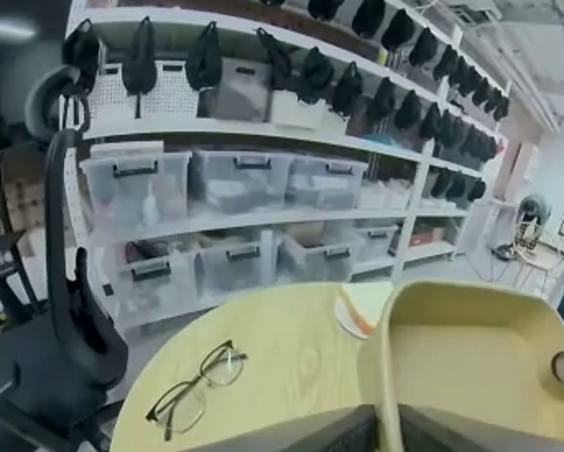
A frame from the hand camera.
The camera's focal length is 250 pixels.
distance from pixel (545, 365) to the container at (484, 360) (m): 0.05
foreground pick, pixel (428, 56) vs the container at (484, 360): container at (484, 360)
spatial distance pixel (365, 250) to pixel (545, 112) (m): 4.20
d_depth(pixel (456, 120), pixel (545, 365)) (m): 1.47
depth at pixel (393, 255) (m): 1.88
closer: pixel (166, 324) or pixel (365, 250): pixel (166, 324)
